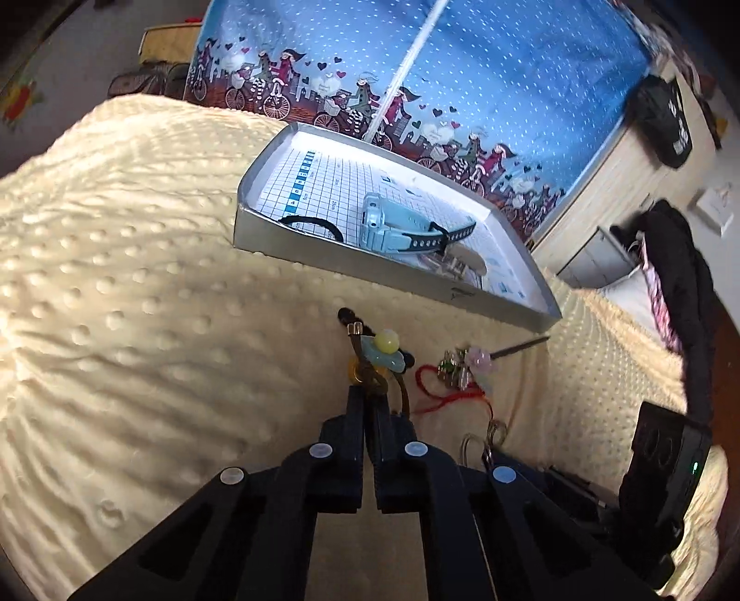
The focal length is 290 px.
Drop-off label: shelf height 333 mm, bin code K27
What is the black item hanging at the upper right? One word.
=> Cap
From this vantage point, how far off is the light blue watch at (393, 227), in mm? A rough figure will do. Return JSON.
=> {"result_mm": 212}
Which sits closer to the camera, the point at (286, 106) or the silver tray at (393, 273), in this frame? Return JSON.
=> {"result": "silver tray at (393, 273)"}
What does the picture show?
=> A black gripper reaches over a cream dotted blanket with beaded trinkets on it and a shallow box holding a few small items.
Determine the distance from the cream dotted blanket at (138, 323) to the light blue watch at (393, 227). (in mm) A rough figure will do. Return JSON.
=> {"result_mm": 185}
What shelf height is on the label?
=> 333 mm
Find the depth of the cream dotted blanket at (138, 323). (in mm) A rough figure will do. Return JSON.
=> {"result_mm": 106}
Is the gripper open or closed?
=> The gripper looks closed, with its jaws nearly together.
